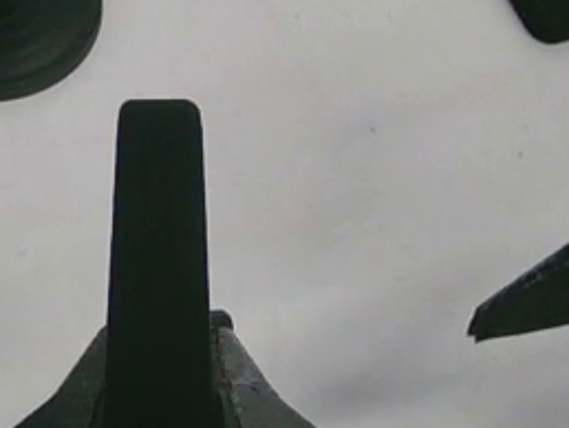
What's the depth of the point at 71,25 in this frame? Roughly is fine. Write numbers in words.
forty-two centimetres
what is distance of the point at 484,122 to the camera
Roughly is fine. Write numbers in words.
forty-six centimetres
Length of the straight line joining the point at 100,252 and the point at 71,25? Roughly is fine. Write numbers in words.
twelve centimetres
